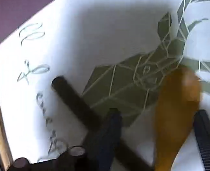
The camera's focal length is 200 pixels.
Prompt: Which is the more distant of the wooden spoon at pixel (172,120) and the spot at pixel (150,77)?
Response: The spot at pixel (150,77)

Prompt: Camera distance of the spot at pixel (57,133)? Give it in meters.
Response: Roughly 0.140 m

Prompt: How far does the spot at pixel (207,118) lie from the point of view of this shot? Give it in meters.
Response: Roughly 0.097 m

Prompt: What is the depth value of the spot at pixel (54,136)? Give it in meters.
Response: Roughly 0.139 m

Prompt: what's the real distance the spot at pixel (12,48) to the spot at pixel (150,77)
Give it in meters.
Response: Roughly 0.127 m

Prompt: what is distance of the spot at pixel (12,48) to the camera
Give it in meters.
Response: Roughly 0.168 m

